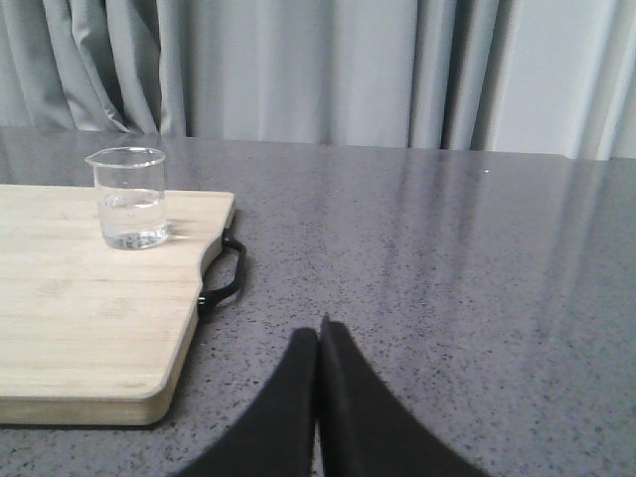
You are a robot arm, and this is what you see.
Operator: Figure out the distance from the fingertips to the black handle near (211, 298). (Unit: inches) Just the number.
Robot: 7
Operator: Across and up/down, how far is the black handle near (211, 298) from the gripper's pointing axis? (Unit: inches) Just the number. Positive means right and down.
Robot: [-3, 3]
